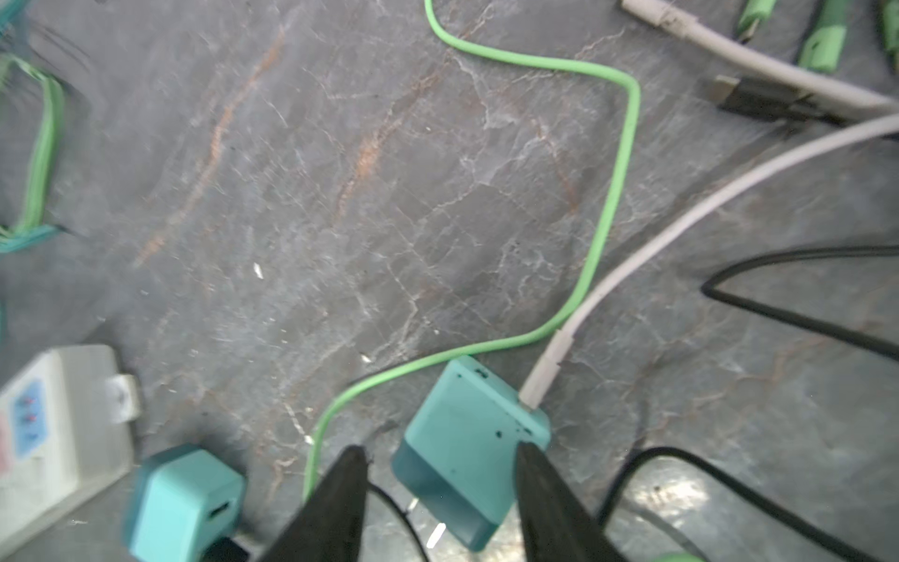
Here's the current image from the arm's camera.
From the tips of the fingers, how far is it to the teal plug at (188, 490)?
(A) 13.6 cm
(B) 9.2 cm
A
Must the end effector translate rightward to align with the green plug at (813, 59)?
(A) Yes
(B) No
A
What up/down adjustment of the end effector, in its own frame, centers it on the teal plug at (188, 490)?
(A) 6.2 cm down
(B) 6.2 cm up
A
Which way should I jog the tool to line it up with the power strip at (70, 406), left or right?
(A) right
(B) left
B
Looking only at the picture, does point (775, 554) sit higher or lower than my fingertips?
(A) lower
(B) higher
A
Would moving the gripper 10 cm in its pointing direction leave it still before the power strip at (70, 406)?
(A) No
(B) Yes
A
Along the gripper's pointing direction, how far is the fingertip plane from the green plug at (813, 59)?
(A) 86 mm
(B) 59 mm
B
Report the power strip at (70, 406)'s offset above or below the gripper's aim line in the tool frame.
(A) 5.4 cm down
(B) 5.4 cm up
A
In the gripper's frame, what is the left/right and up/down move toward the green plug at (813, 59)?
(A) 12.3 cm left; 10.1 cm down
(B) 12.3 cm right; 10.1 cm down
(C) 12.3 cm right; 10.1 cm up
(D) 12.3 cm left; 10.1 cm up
C
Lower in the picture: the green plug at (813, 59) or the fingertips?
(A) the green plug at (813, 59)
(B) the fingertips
B
